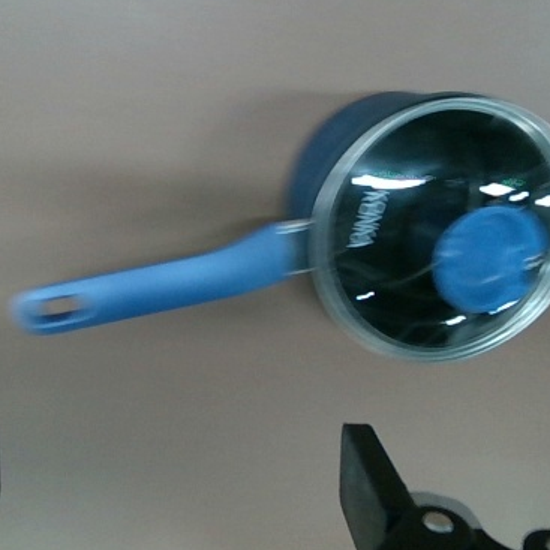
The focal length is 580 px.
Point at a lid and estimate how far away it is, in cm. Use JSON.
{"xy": [448, 212], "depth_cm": 33.8}
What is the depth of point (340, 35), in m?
0.404
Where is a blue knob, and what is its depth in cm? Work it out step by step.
Location: (489, 252)
Edge pixels: (433, 260), (538, 260)
Span in the image = 538 - 433 = 105 px
Physical span ≈ 6.1 cm
Distance from the camera = focal length × physical span / span in the image = 580 × 6.1 / 105 = 33.7 cm
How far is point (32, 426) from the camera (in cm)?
46.1
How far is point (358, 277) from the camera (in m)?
0.360
